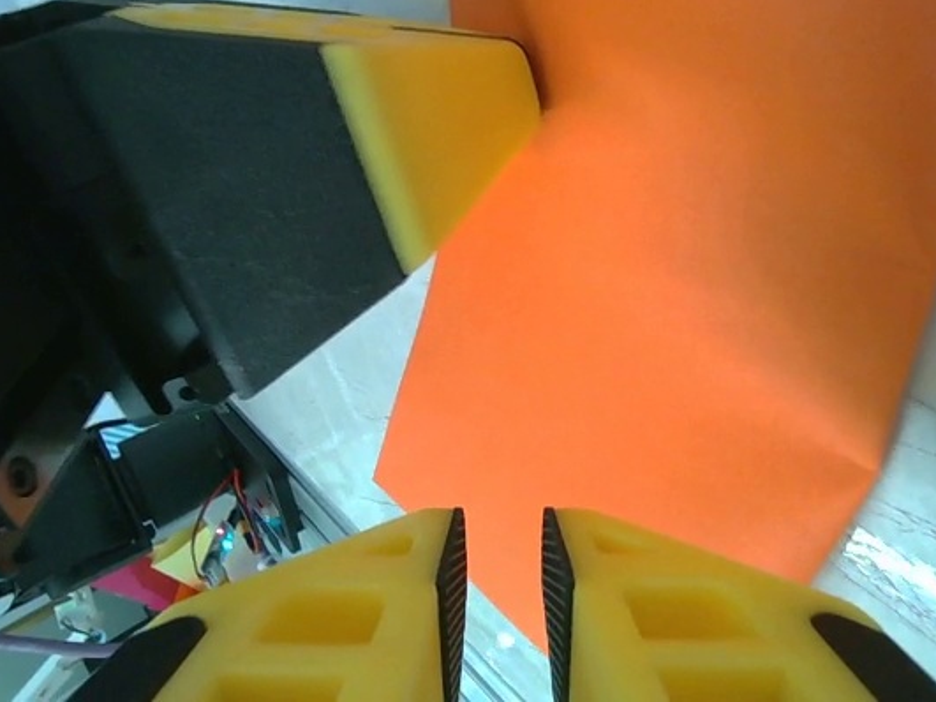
Input: What's the horizontal offset of the orange sheet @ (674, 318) from the tool tip in this view? Tell me briefly.
Output: Maybe 2.9 centimetres right.
Input: What distance is the orange sheet from the camera at? Tell me briefly.
Output: Roughly 11.8 centimetres from the viewpoint.
Input: For the orange sheet, give the up-or-down offset from the gripper's boresight in the wrist image. Answer in a sentence.
Output: Nudge it 1.5 centimetres up.
